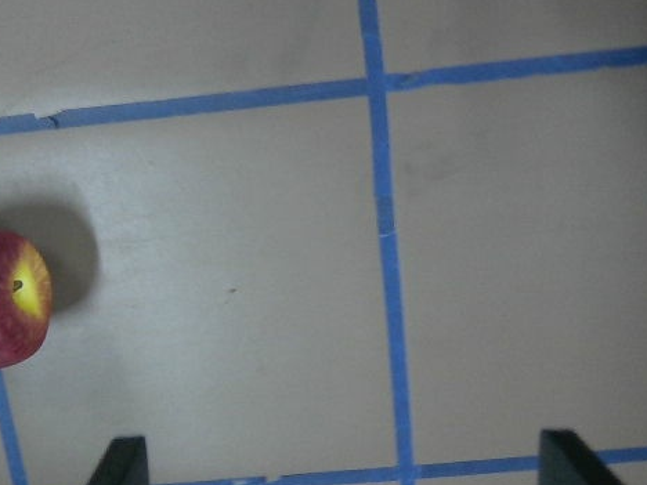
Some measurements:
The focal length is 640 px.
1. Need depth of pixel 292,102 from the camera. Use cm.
35.0 cm
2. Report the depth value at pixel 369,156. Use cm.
35.9 cm
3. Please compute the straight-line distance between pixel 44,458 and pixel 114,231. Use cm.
15.9 cm
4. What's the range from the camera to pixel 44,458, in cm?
40.7 cm
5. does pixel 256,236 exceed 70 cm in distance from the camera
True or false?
false
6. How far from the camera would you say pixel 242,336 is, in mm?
387 mm
